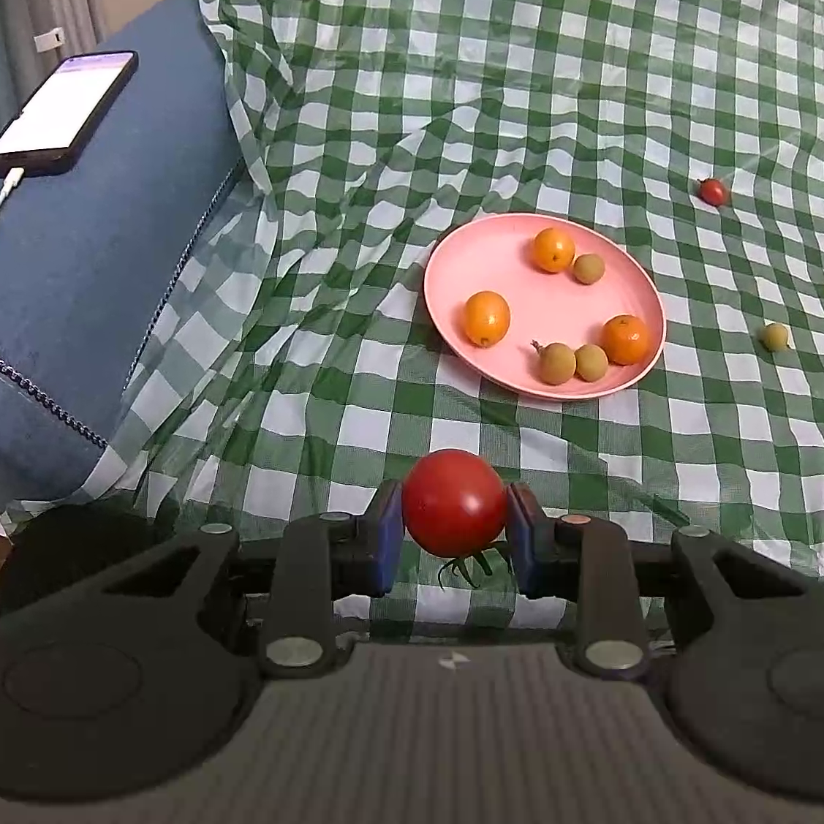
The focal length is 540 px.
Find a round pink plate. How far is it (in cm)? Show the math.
Pixel: (485, 254)
Opposite edges: (423, 285), (665, 328)
Size in pixels = √((665 − 423)² + (328 − 285)²) = 246 px
Real size ≈ 19.9 cm
Depth = focal length × real size / size in pixels = 540 × 19.9 / 246 = 43.7 cm
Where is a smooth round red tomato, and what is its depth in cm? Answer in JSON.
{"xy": [453, 495], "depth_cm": 13.4}
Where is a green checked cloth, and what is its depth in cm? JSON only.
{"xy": [441, 50], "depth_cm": 58.2}
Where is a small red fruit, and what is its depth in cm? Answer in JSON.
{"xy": [713, 191], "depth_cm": 55.6}
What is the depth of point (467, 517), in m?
0.132
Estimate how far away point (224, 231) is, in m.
0.414
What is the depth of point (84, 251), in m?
0.265
